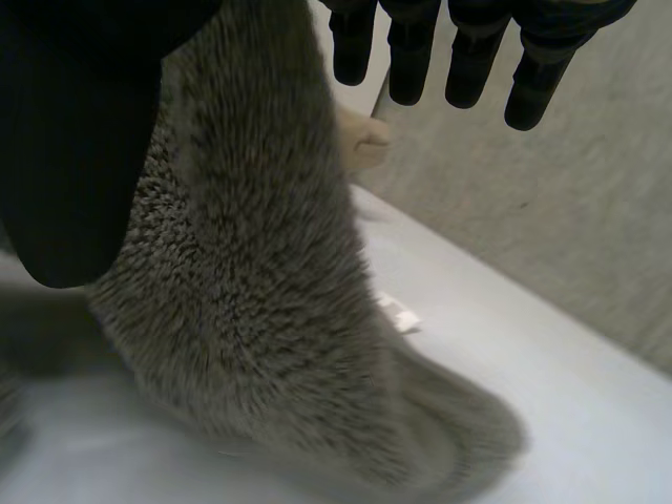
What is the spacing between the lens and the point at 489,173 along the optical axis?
2.058ft

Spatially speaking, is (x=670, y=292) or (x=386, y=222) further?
(x=386, y=222)

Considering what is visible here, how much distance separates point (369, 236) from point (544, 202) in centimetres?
24.8

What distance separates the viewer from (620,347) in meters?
0.486

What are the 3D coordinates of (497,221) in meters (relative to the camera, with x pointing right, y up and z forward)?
(0.246, 0.041, 0.617)

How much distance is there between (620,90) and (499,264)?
0.263 m

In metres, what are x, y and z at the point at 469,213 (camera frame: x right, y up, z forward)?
(0.217, 0.055, 0.652)

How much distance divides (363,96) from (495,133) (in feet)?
0.883

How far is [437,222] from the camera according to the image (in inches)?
27.57

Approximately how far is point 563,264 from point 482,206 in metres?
0.147

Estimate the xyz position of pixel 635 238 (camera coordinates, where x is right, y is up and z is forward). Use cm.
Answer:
(35.6, 1.1, 48.1)

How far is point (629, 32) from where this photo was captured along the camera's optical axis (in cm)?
49.1

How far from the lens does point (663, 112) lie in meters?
0.464

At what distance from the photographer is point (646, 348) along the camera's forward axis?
0.468 metres

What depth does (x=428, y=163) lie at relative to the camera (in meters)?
0.720

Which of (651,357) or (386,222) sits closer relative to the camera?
(651,357)

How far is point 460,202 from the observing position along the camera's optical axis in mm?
667

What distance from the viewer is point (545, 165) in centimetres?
56.3

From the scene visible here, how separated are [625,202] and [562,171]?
0.086m

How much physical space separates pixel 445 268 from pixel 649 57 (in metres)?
0.337
